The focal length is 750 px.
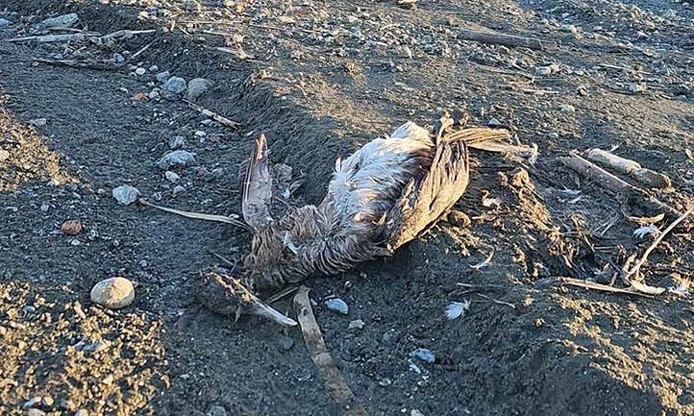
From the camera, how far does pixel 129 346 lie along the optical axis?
3.19 metres

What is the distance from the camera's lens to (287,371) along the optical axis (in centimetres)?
323

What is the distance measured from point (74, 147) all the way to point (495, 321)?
306 cm

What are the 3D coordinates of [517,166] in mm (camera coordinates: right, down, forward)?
(1003, -243, 4414)

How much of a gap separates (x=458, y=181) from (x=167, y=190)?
1811 millimetres

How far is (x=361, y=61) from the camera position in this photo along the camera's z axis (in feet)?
20.5

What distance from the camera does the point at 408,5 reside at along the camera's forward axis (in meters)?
8.43

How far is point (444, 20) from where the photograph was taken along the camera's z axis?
7938 mm

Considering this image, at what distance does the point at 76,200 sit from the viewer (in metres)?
4.25

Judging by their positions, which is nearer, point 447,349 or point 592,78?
point 447,349

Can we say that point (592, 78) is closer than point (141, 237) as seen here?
No

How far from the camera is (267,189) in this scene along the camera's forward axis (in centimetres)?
417

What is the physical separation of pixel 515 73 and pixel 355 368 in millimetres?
3801

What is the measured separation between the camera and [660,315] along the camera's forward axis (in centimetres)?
329

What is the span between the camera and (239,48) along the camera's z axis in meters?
6.24

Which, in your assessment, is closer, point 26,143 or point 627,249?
point 627,249

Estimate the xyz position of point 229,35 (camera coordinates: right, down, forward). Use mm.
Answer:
(-1024, -1505, 6531)

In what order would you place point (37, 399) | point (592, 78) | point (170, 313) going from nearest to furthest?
point (37, 399), point (170, 313), point (592, 78)

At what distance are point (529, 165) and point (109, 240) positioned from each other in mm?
2464

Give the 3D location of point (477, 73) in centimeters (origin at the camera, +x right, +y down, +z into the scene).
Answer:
(107, -111, 618)

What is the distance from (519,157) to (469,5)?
4.67 m

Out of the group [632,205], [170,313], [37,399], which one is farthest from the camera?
[632,205]

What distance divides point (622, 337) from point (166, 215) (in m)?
2.53
